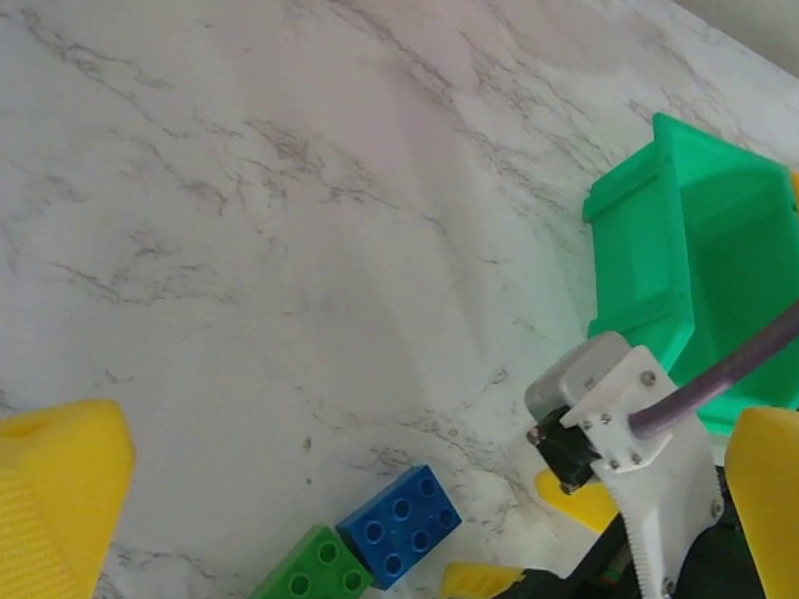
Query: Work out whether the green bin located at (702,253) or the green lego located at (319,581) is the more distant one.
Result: The green bin
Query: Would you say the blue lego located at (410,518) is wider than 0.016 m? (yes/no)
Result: Yes
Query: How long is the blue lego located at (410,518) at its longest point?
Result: 0.048 m
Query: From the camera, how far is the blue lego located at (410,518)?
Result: 0.269 m
